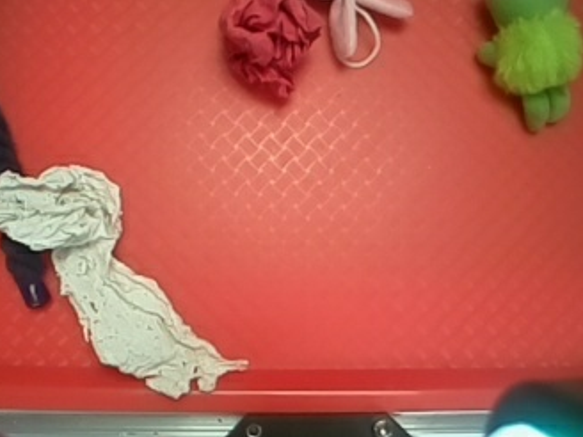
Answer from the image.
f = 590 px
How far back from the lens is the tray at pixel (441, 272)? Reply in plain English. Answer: The camera is separated from the tray at pixel (441, 272) by 11.4 inches.
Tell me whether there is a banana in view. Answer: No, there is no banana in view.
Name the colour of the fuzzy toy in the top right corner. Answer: Bright green
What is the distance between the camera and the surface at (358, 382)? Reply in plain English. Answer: The camera is separated from the surface at (358, 382) by 10.7 inches.
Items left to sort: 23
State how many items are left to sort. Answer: 23 items
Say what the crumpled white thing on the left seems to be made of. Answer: It seems to be made of thin, wrinkled paper or tissue.
